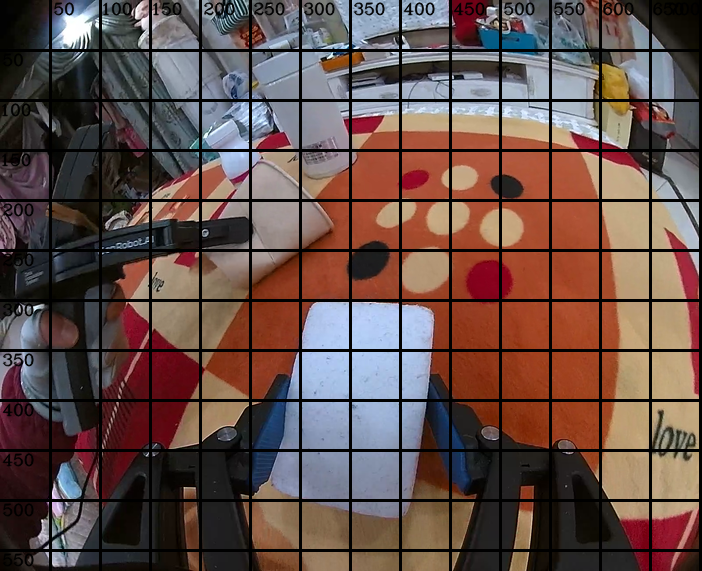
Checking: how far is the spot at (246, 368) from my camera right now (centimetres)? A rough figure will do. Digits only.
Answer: 17
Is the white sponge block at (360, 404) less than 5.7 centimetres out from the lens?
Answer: no
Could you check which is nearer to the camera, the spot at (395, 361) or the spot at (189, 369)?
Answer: spot at (395, 361)
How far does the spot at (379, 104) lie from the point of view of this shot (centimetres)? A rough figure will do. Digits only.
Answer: 130
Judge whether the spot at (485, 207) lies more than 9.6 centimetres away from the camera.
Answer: yes
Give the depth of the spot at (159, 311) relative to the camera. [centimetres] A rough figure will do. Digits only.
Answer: 26
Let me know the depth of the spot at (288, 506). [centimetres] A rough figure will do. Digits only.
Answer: 12
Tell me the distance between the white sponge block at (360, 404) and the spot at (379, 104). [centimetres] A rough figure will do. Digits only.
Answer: 178
